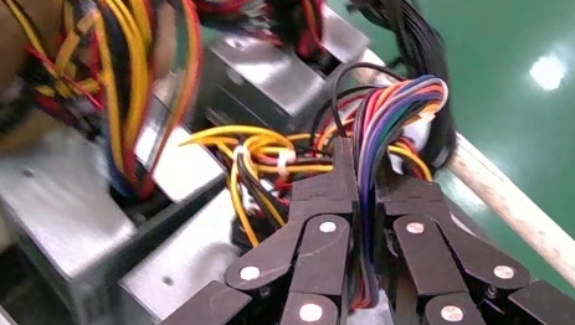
Along the camera's viewing axis, the spot at (35, 233) is 0.230 metres out.
In this image, the depth of the spot at (299, 44) is roughly 0.307 metres.
Depth-wise, of the spot at (314, 227) and the spot at (198, 160), the nearer is the spot at (314, 227).
The estimated depth of the spot at (519, 287) from the camera is 0.094 metres.
distance from the spot at (77, 10) to the spot at (227, 0) is roughly 0.081 metres
The spot at (77, 10) lies at roughly 0.233 metres from the camera.
Measured from the camera, the spot at (227, 0) is 0.286 metres away.
The Euclidean distance from the spot at (198, 160) to the spot at (35, 233) measures 0.077 metres.
